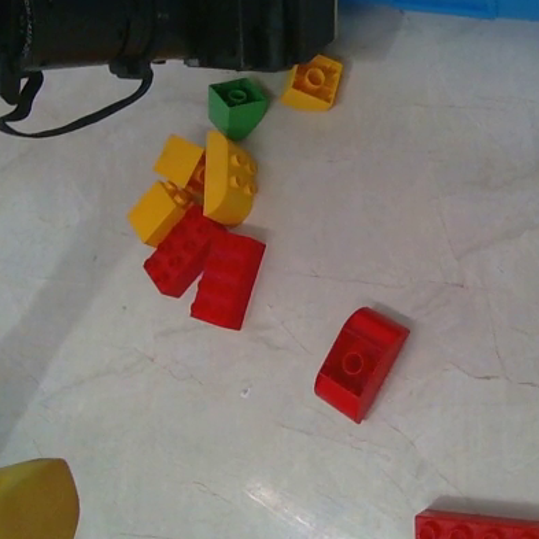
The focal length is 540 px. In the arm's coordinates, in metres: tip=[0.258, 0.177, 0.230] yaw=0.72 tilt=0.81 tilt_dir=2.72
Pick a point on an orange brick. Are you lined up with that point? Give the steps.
Orange brick: pixel (314, 82)
Spot straight below the gripper: (505, 445)
Gap right in the image ≈ -0.105 m
Gap up in the image ≈ 0.241 m
Image right, in the arm's axes = (cos(yaw), sin(yaw)) = (cos(0.72), sin(0.72)) = (0.752, 0.659)
Image up, in the arm's axes = (-sin(yaw), cos(yaw)) = (-0.659, 0.752)
Move = gap right * image right + gap up * image up = -0.105 * (0.752, 0.659) + 0.241 * (-0.659, 0.752) = (-0.238, 0.112) m
New position = tip + move = (0.258, 0.177) + (-0.238, 0.112) = (0.020, 0.289) m
Length of the move = sqrt((-0.238)^2 + 0.112^2) = 0.263 m
Lined up (within 0.02 m)? 0.263 >= 0.02, so no
